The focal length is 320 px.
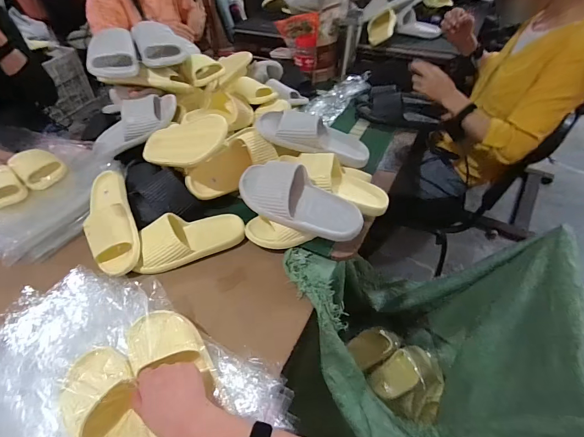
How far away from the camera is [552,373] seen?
56.3cm

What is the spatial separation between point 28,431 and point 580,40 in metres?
1.29

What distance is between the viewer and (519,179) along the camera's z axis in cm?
228.3

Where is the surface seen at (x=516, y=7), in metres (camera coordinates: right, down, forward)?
(0.635, -0.600, 1.032)

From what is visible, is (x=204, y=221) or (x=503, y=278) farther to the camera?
(x=503, y=278)

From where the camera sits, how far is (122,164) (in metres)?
0.81

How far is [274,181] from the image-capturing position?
64.7 cm

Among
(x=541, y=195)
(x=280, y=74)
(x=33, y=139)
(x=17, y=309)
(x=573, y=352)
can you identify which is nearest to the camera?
(x=17, y=309)

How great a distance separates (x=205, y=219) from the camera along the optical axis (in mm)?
720

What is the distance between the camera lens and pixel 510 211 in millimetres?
2190

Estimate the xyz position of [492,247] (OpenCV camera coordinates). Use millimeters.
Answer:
(1004, 157, 1733)

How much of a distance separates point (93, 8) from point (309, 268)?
4.488ft

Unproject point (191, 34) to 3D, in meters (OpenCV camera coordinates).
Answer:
(-0.403, -0.716, 1.287)

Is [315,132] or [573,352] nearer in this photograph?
[573,352]

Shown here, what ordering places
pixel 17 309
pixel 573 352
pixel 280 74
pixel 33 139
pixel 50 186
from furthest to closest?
pixel 280 74 → pixel 33 139 → pixel 50 186 → pixel 573 352 → pixel 17 309

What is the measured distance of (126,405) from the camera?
431 millimetres

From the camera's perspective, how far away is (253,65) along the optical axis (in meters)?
1.12

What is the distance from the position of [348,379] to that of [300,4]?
4.717 ft

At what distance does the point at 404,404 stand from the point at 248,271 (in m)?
0.66

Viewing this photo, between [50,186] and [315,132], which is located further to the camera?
[50,186]

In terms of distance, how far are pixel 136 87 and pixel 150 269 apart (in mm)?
574

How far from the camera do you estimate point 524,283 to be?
2.489ft

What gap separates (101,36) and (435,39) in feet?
3.84
